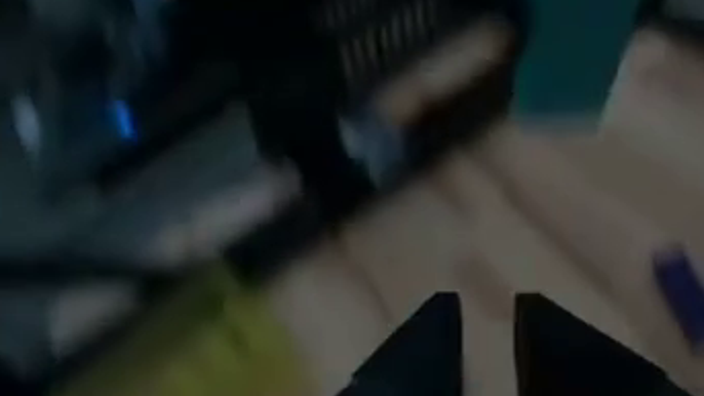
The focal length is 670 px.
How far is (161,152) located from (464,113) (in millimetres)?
454

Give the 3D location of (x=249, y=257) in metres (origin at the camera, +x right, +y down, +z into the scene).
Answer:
(-0.100, 0.059, 0.681)

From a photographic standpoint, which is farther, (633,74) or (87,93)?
(87,93)

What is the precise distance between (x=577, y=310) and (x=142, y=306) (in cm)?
41.4

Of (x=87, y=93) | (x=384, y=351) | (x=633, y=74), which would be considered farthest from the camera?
(x=87, y=93)

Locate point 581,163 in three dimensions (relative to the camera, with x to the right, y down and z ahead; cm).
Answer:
(20.6, -3.1, 57.9)

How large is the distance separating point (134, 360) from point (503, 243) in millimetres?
343

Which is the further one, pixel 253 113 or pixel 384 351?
pixel 253 113

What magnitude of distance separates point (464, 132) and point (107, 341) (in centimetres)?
39.4

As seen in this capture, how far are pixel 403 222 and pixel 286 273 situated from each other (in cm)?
12.6

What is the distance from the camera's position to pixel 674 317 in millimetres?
433

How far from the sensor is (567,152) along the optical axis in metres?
0.596

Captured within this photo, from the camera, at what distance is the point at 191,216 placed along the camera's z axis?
81.5 cm

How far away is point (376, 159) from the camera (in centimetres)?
69.1

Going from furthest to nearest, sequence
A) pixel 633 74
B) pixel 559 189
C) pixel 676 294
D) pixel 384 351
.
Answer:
pixel 633 74 > pixel 559 189 > pixel 676 294 > pixel 384 351

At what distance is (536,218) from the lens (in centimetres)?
55.8

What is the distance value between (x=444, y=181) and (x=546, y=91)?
49.7 cm

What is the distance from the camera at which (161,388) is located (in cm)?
59.3

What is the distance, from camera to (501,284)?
52.6 centimetres

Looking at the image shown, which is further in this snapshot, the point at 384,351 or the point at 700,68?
the point at 700,68

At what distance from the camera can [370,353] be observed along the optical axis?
54.1 cm

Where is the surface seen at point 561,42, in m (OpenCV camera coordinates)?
(0.046, -0.034, 0.142)

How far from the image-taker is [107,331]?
67.9 centimetres
